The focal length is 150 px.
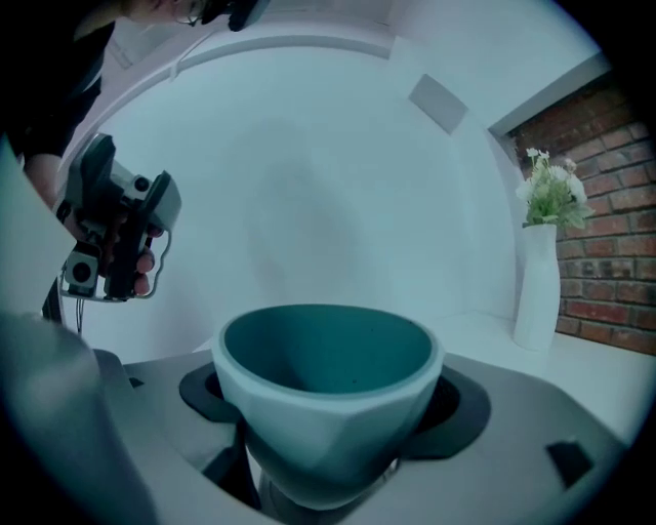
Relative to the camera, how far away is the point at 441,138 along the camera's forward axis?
1.386ft

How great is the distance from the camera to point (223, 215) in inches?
12.96

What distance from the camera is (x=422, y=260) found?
39.2 cm

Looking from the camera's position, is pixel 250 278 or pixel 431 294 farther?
pixel 431 294

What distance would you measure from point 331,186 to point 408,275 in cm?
30.6

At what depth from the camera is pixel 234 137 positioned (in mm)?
331

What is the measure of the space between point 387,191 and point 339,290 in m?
0.295

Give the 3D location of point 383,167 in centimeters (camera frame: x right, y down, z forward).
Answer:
(15.5, -27.3, 38.3)

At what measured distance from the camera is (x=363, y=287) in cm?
36.9

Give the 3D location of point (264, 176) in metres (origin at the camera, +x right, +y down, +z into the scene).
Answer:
(-0.161, -0.219, 0.343)

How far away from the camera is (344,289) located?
0.364 meters

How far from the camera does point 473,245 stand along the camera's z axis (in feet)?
1.387

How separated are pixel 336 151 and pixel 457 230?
17.59 inches

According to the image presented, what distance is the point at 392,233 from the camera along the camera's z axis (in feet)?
1.251

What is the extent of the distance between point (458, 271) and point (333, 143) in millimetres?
542

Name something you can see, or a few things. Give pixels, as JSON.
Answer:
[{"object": "cup", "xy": [329, 374]}, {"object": "white vase", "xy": [538, 287]}]

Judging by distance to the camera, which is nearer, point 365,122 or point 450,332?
point 450,332
